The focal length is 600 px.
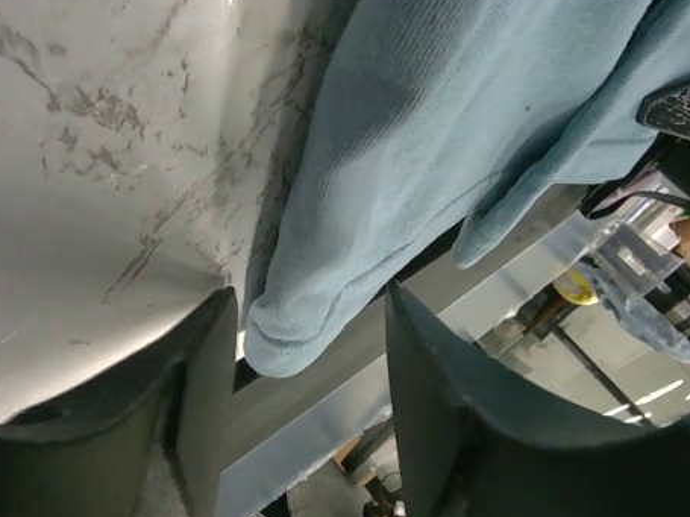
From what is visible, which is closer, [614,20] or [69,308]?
[69,308]

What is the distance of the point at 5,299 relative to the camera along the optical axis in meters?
0.09

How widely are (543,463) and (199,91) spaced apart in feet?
0.22

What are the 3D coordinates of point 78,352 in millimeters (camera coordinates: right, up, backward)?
(-57, -20, -125)

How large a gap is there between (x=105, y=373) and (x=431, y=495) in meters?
0.05

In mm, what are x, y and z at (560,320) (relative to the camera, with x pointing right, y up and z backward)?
(1573, -449, -4472)

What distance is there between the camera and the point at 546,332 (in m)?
4.08

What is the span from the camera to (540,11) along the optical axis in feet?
0.41

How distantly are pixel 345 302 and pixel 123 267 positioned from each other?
0.08 m

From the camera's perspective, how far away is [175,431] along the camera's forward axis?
8.2 cm

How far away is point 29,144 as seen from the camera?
73mm

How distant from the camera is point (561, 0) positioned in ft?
0.41

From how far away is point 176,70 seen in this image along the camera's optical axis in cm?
8.0

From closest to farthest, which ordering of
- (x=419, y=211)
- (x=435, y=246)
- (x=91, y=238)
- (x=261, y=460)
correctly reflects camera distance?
1. (x=91, y=238)
2. (x=419, y=211)
3. (x=435, y=246)
4. (x=261, y=460)

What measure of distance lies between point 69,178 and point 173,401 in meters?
0.04

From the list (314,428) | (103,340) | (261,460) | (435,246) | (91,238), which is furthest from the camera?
(314,428)

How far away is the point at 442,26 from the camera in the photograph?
85 millimetres

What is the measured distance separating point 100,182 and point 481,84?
85mm

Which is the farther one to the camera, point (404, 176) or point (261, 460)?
point (261, 460)

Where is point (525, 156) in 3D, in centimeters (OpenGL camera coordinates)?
(6.1, 3.4, -20.2)

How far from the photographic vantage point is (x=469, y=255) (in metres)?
0.23

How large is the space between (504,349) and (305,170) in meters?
4.74

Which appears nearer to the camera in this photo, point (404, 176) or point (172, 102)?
point (172, 102)
